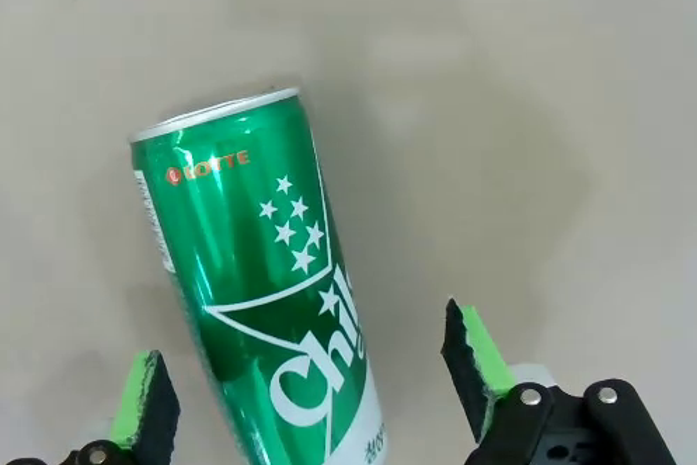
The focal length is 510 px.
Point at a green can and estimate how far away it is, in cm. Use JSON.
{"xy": [251, 306], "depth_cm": 12.6}
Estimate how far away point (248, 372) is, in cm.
13.2
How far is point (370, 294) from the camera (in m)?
0.181
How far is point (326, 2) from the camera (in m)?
0.158
